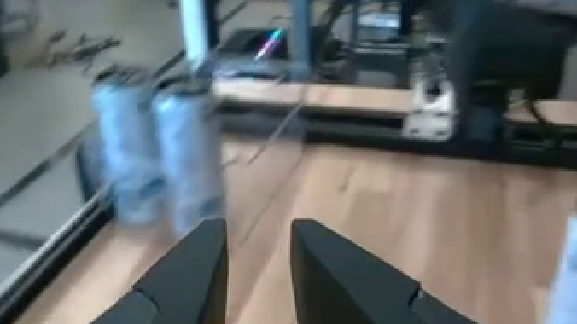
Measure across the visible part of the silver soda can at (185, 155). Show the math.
True size ≈ 5.3 cm
Opposite edges: (163, 159), (220, 150)
Size in the image = √((220 - 163)² + (159 - 150)²) = 58 px
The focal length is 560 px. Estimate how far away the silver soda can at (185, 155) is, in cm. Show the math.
Distance = focal length · true size / size in the image = 560 · 5.3 / 58 = 51.2 cm
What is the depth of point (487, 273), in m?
0.474
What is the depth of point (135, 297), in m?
0.071
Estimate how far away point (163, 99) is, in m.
0.487
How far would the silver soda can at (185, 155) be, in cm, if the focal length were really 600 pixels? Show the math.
Distance = focal length · true size / size in the image = 600 · 5.3 / 58 = 54.8 cm
